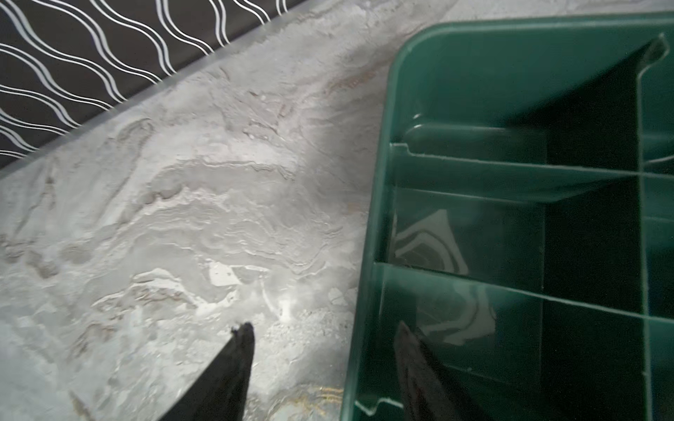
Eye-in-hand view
1. How far apart, point to point, are the green tray at (474, 72) and point (525, 328)?
Approximately 6.5 inches.
2. Say the depth of point (306, 283).
About 7.9 inches from the camera.
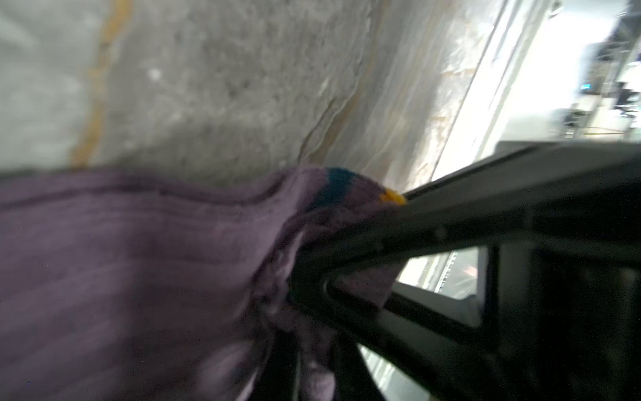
3. How far apart, point to point, are point (283, 314) and point (415, 135)?
Approximately 3.7 inches.
4. Say the depth of point (351, 56).
About 2.8 inches from the camera.
